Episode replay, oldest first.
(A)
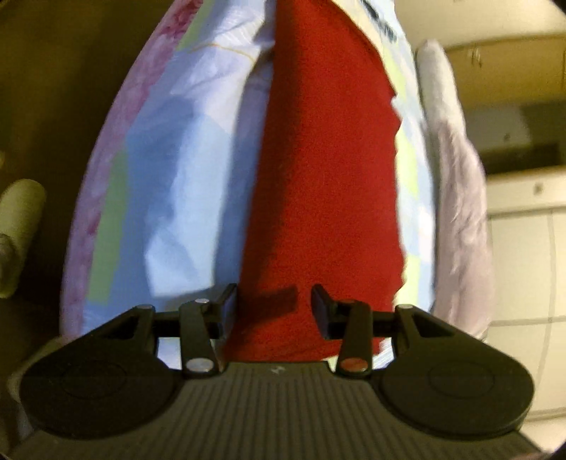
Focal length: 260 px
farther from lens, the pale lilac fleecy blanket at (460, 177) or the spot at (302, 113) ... pale lilac fleecy blanket at (460, 177)
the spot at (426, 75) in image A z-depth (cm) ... 81.6
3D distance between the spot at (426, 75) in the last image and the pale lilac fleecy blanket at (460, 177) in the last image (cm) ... 48.3
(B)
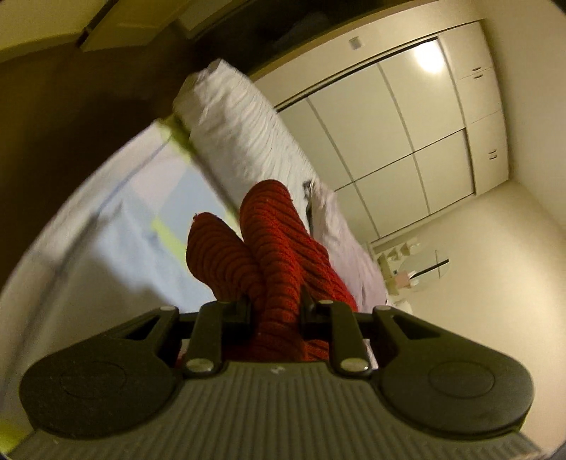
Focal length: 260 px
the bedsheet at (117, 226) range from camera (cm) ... 26.8
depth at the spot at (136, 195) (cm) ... 36.4
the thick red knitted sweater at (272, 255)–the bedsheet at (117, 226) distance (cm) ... 23.4
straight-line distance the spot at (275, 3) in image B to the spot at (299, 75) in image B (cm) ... 128.2
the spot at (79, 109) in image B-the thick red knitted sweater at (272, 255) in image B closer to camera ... thick red knitted sweater at (272, 255) in image B
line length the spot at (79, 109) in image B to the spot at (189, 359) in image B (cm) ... 136.4
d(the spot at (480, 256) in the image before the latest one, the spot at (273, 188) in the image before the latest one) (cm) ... 82.9
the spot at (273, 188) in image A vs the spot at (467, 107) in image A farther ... spot at (467, 107) in image A
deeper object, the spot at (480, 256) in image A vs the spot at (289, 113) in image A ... spot at (480, 256) in image A
